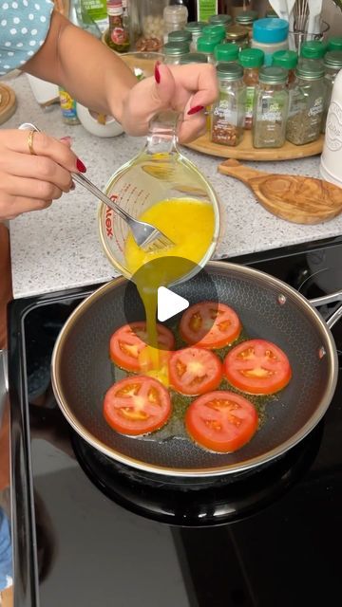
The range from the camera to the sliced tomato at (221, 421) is 31.7 in.
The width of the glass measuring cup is 4.4 in.
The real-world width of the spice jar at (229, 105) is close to 1.5 in.
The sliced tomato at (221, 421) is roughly 2.5 in across.
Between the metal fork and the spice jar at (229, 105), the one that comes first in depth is the metal fork.
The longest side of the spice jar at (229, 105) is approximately 3.8 in.
